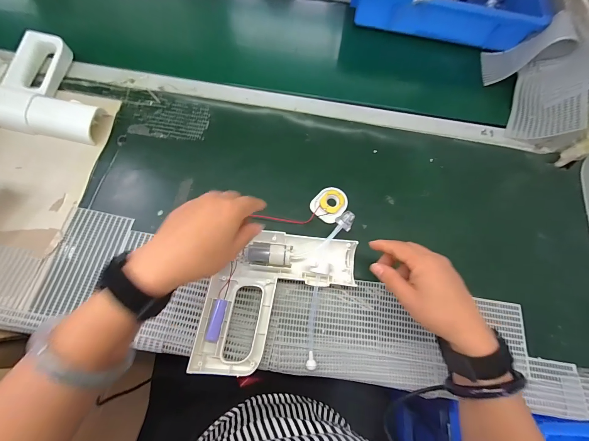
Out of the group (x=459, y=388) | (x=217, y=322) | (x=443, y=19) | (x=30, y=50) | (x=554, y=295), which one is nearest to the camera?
(x=459, y=388)

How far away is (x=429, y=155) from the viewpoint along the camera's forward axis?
0.497 meters

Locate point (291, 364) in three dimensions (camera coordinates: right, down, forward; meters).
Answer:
(-0.003, 0.185, 0.363)

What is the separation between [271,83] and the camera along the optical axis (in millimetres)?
2153

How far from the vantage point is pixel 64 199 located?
0.426m

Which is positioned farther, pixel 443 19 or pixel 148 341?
pixel 443 19

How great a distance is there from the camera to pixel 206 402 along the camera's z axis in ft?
1.514

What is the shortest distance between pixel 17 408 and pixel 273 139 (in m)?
0.426

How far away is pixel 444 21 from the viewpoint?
0.555 meters

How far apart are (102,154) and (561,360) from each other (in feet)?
2.428

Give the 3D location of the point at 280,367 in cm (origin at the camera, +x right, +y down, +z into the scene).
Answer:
(-1.9, 18.9, 36.4)

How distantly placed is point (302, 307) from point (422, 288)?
0.537 feet

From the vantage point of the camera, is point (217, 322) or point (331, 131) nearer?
point (217, 322)

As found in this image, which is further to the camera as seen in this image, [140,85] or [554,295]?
[140,85]

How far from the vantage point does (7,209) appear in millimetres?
415

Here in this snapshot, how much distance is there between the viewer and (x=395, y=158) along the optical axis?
48.6 cm

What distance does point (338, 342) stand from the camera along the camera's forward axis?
37.7 centimetres

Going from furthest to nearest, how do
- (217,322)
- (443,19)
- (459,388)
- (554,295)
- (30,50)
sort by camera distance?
(443,19)
(30,50)
(554,295)
(217,322)
(459,388)

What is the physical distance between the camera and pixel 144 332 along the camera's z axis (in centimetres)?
35.6

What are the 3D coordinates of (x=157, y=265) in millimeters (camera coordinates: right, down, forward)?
(-107, 35, 220)

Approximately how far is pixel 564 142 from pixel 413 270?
16.32 inches

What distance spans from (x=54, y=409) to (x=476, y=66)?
833 millimetres

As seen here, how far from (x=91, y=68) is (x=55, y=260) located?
355 millimetres
